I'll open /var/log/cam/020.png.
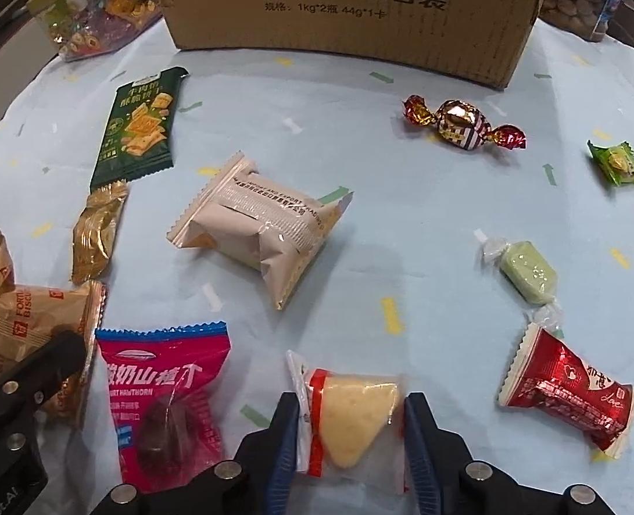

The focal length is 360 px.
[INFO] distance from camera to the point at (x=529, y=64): 8.0 in
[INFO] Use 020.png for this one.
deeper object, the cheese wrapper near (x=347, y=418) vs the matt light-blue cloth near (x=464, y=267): the matt light-blue cloth
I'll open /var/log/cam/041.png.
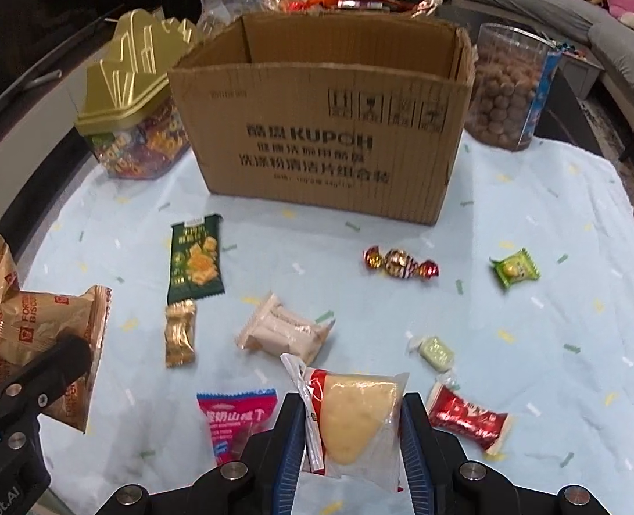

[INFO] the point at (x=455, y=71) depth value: 11.3 in
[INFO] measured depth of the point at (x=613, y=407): 7.8 in
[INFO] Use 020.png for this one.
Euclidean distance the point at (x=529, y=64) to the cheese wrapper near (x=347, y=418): 10.4 in
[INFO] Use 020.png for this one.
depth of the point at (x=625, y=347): 4.6 in
